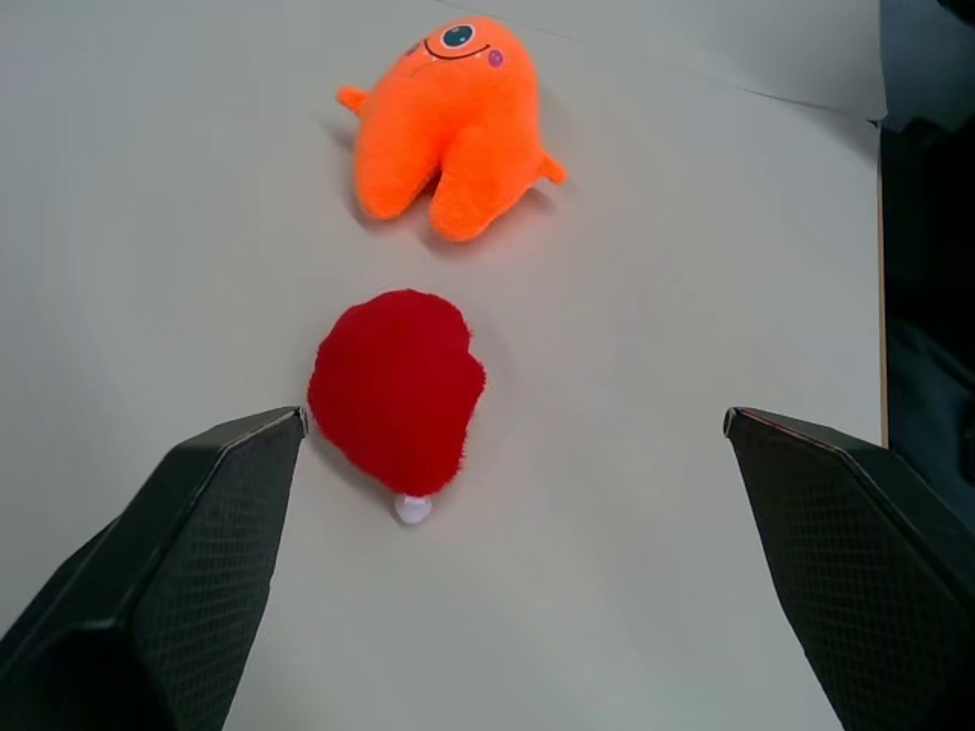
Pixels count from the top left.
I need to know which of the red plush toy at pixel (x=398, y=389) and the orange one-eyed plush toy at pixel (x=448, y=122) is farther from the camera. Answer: The more distant is the orange one-eyed plush toy.
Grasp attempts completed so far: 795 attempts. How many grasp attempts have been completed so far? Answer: A total of 795 grasp attempts have been completed so far.
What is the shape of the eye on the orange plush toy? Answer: Round
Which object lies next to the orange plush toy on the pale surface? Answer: A red fuzzy object
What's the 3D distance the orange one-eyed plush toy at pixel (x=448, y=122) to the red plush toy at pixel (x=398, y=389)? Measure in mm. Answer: roughly 134 mm
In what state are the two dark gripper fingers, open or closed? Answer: Open
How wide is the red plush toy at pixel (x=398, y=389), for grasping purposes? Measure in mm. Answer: About 65 mm.
